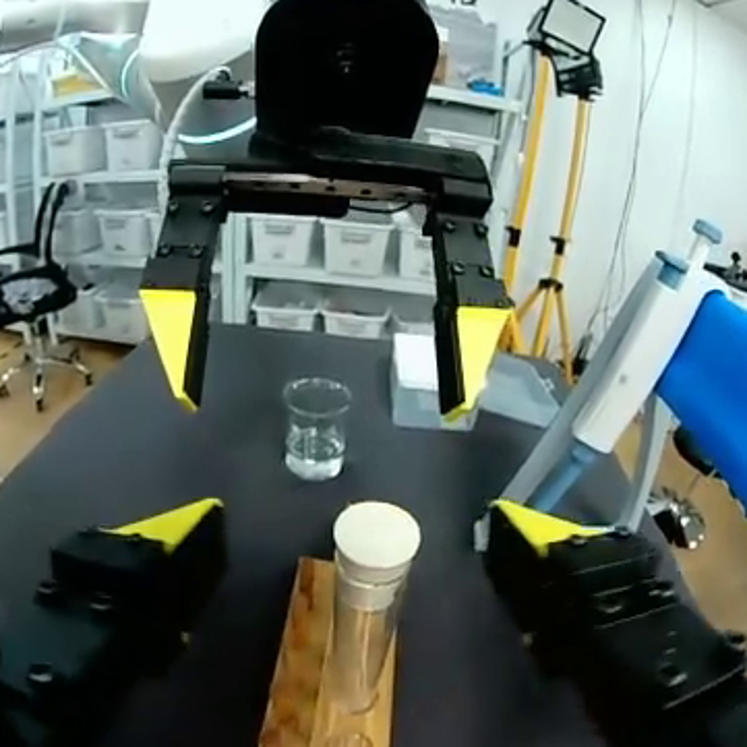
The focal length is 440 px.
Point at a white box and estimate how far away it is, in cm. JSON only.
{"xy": [282, 238], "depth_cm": 180.7}
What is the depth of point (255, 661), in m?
0.24
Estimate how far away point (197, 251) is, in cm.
14.3
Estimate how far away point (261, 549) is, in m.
0.33
